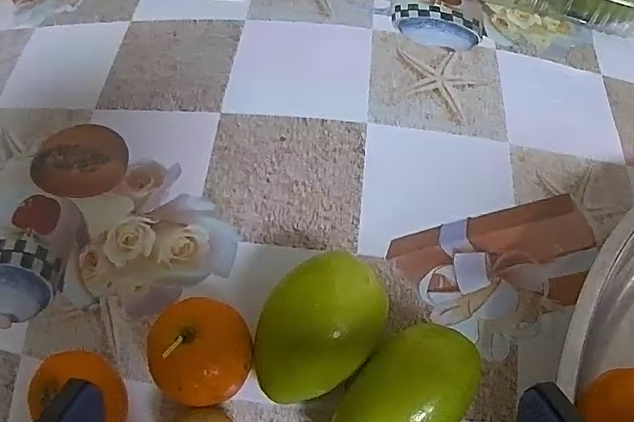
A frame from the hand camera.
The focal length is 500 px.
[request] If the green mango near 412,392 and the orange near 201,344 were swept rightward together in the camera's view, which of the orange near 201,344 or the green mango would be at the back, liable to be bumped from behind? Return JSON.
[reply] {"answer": "the orange"}
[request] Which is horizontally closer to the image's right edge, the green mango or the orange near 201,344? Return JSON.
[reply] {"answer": "the green mango"}
